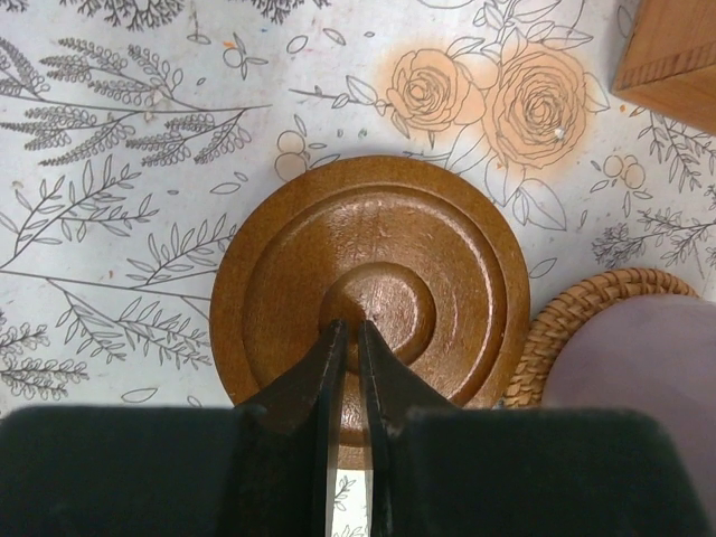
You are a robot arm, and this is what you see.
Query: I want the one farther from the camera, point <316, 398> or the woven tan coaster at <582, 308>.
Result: the woven tan coaster at <582, 308>
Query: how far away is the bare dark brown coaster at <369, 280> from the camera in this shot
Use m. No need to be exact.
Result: 0.15 meters
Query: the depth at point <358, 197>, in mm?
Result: 139 millimeters
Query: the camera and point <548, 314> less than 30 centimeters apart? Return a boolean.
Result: true
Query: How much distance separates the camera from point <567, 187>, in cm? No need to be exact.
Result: 16 centimeters
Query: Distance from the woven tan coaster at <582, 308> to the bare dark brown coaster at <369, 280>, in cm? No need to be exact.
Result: 8 centimeters
